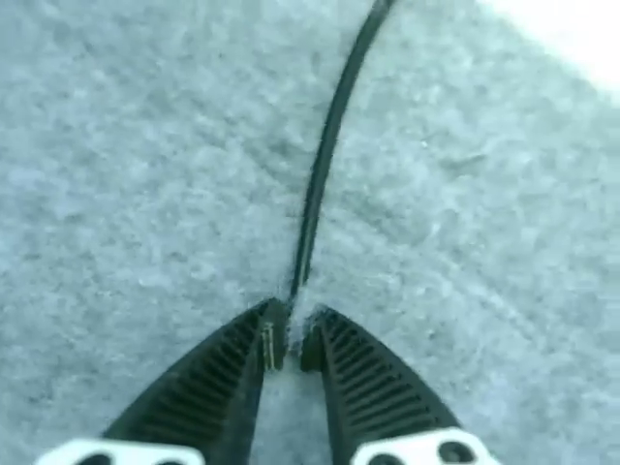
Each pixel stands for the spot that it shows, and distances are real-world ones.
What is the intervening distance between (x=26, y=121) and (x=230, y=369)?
81 millimetres

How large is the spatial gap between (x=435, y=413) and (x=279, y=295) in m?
0.049

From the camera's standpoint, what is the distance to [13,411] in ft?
0.379

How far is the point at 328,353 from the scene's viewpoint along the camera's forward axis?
10.0 cm

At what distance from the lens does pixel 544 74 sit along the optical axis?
0.113 metres

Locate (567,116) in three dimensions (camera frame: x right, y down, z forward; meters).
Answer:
(0.064, -0.030, 0.114)

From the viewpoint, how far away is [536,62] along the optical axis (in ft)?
0.370

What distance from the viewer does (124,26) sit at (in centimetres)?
11.0

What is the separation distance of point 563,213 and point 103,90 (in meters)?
0.123

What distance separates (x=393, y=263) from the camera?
0.115 metres

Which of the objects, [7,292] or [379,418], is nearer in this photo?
[379,418]

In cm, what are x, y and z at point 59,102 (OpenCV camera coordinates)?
(-6.6, -3.3, 11.1)

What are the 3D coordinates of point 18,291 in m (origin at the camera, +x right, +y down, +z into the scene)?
(-0.078, 0.015, 0.114)

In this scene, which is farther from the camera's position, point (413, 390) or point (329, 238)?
point (329, 238)

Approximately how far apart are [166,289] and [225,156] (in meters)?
0.038

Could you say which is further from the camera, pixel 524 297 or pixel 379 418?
pixel 524 297

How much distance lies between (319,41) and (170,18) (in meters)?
0.038

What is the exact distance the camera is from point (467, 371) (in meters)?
0.117

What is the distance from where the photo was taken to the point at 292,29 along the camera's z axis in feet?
0.364

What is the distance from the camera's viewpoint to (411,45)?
0.111 metres
